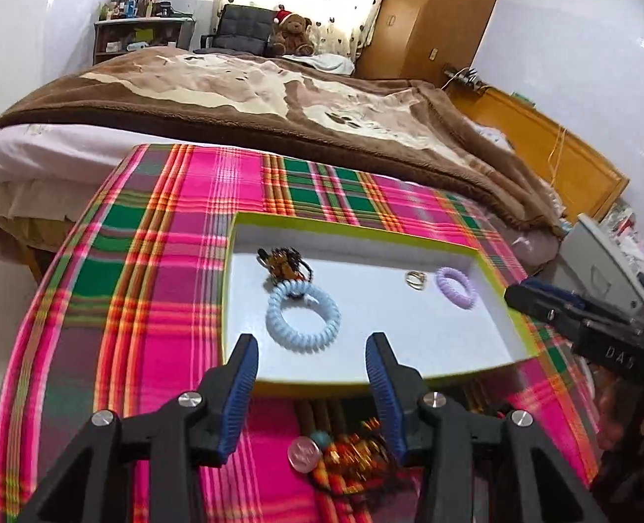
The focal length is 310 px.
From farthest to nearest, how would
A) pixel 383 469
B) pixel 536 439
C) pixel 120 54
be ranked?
pixel 120 54 > pixel 383 469 > pixel 536 439

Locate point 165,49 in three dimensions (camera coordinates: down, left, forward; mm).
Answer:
(-1150, 828, 1185)

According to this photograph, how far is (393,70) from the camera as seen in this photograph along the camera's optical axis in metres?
1.790

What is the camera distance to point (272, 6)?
1.841 meters

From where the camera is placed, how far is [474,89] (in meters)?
1.570

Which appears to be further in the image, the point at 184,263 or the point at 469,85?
the point at 469,85

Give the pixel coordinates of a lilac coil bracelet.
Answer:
(456,287)

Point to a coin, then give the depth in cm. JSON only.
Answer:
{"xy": [303, 454], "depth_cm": 14.7}

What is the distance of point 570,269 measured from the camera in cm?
79.3

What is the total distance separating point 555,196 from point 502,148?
15.00 inches

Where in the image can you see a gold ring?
(415, 279)

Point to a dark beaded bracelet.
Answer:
[284, 264]

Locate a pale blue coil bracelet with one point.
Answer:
(303, 315)

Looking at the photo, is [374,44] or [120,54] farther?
[374,44]

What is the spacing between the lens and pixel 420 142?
3.326 ft

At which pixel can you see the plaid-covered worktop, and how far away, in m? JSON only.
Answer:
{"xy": [152, 269], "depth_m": 0.217}

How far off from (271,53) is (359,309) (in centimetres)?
242.9

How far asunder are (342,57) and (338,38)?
0.198 metres

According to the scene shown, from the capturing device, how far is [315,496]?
13.7 cm

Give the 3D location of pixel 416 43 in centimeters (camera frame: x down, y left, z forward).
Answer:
(-147.4, -65.9, 161.0)

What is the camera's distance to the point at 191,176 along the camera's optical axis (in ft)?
1.071

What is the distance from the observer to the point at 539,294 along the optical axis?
0.167 meters

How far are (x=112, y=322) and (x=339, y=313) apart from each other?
0.169 metres
